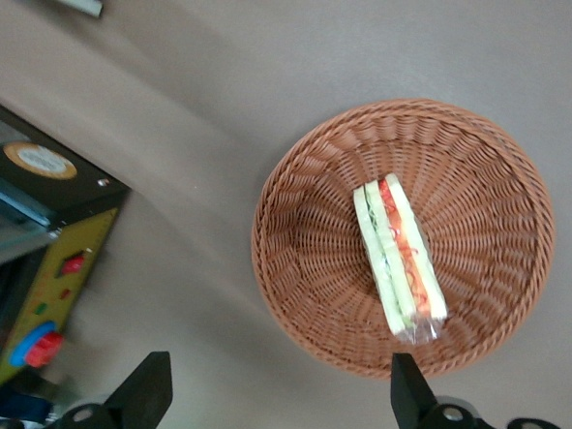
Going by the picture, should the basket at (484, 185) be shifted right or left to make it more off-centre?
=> right
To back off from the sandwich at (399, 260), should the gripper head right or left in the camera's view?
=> left
